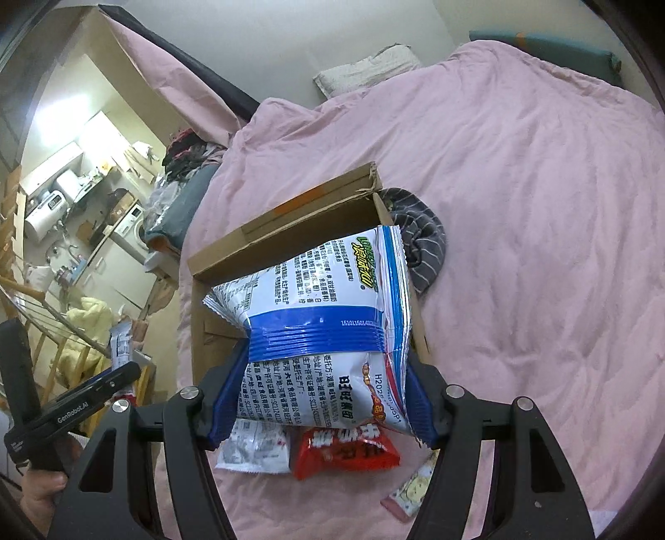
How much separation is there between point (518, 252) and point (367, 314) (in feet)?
0.912

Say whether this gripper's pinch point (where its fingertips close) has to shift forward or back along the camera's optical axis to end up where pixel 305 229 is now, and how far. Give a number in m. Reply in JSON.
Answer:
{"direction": "forward", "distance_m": 0.154}

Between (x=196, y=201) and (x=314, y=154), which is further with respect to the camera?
(x=314, y=154)

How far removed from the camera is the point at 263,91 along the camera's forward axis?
4.120 ft

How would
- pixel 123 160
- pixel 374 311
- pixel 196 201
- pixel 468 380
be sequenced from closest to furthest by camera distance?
pixel 374 311 → pixel 468 380 → pixel 196 201 → pixel 123 160

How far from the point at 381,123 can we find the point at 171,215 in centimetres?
66.0

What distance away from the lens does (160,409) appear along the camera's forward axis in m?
0.065

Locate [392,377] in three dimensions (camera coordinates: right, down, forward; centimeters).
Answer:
(2.6, 3.7, 8.7)

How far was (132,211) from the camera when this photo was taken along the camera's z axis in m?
2.285

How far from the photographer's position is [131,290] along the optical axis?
2.089 meters

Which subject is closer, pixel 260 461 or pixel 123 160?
pixel 260 461

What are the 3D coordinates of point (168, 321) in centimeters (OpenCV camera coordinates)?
(-123.4, 36.0, 176.9)

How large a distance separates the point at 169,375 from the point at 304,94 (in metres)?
1.951

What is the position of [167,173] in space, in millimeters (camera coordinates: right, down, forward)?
(-658, -439, 882)

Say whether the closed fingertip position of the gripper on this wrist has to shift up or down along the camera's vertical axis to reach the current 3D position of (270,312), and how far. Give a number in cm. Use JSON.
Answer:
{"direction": "up", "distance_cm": 2.2}

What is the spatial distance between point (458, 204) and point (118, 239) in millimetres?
2926

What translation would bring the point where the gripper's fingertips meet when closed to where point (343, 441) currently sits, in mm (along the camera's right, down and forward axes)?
(18, 114, 69)

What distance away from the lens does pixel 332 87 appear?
45.60 inches

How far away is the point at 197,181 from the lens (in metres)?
0.739

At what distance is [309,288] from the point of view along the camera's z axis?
0.329 ft

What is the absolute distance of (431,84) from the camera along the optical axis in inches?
25.88

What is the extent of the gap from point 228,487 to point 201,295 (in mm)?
285

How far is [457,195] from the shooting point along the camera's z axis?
355 mm

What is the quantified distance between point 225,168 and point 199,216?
0.229 metres

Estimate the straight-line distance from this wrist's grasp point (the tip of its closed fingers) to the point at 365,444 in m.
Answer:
0.137

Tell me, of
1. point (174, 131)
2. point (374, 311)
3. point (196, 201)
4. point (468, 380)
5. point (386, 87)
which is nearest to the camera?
point (374, 311)

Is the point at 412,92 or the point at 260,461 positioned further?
the point at 412,92
